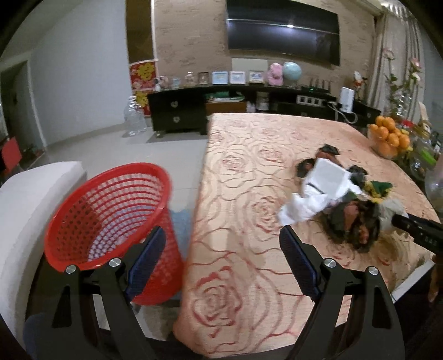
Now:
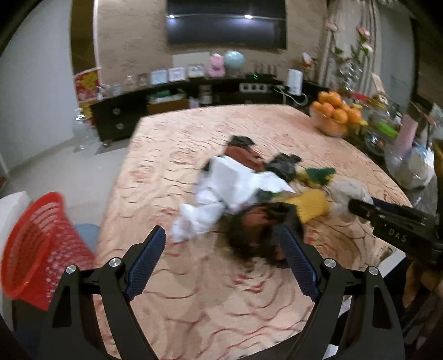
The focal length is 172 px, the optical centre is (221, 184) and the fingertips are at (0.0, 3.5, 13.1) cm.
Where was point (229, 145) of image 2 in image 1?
[319, 151]
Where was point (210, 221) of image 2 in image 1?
[318, 209]
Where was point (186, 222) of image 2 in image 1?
[293, 209]
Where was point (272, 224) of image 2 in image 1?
[361, 215]
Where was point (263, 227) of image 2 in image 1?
[356, 217]
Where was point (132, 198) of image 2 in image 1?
[230, 184]
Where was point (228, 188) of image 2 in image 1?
[333, 184]
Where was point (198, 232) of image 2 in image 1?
[302, 218]
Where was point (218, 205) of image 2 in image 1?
[326, 196]
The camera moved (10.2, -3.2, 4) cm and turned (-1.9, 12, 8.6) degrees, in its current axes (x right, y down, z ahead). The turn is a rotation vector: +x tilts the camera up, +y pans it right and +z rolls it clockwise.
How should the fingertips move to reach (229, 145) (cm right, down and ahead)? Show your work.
Match in image 1: (319, 151)
Lens distortion: too large to triangulate
Estimated depth ≈ 26.8 cm
Right of the camera = (x − centre x) × depth / focal length = (229 − 221) × 26.8 / 172 = 1.2 cm
Down from the camera = (y − centre y) × depth / focal length = (145 − 184) × 26.8 / 172 = -6.1 cm
Offset = (right, down, depth) − fingertips = (1.2, -6.1, 26.8) − (0.0, 3.5, 13.1) = (1.2, -9.6, 13.7) cm
Would the fingertips close on that exact spot? no
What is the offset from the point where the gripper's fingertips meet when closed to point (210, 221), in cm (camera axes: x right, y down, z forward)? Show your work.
Match in image 1: (318, 209)
Lens distortion: too large to triangulate
Estimated depth ≈ 19.0 cm
Right of the camera = (x − centre x) × depth / focal length = (210 − 221) × 19.0 / 172 = -1.2 cm
Down from the camera = (y − centre y) × depth / focal length = (221 − 184) × 19.0 / 172 = 4.1 cm
Offset = (right, down, depth) − fingertips = (-1.2, 4.1, 19.0) − (0.0, 3.5, 13.1) = (-1.2, 0.6, 5.9) cm
Would the fingertips close on that exact spot? no
